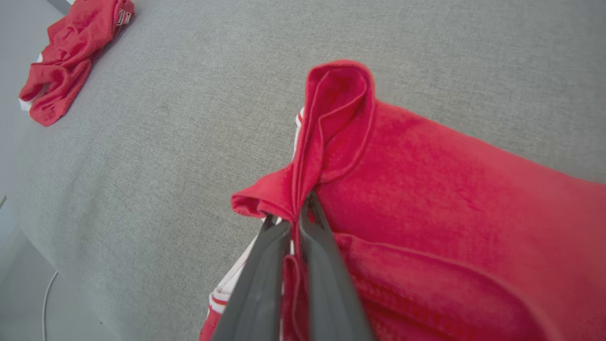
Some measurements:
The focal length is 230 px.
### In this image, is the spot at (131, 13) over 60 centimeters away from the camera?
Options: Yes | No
No

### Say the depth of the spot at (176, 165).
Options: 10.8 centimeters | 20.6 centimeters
20.6 centimeters

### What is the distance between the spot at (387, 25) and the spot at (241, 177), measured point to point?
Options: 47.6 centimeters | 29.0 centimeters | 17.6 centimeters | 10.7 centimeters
17.6 centimeters

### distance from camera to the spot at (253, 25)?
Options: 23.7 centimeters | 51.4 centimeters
23.7 centimeters

